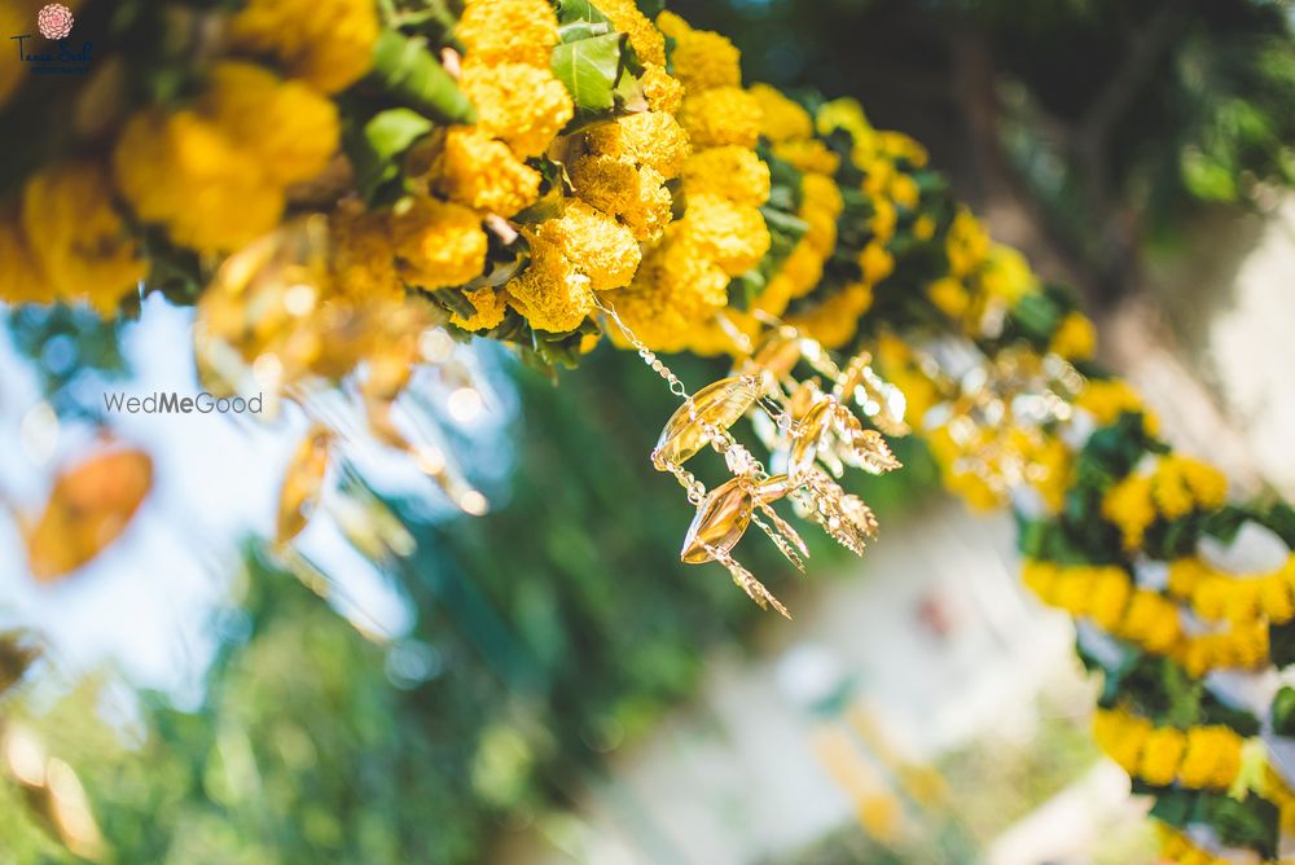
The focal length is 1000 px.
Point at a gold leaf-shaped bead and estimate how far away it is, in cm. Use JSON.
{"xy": [87, 512], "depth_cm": 28.1}
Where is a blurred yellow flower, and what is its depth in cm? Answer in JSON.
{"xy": [193, 181], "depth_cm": 27.4}
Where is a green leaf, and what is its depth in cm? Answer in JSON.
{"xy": [417, 79], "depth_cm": 32.7}
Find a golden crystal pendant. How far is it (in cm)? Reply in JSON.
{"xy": [786, 437], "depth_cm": 43.3}
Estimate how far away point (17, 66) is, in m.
0.28
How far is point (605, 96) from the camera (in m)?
0.37
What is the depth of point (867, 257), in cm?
56.2
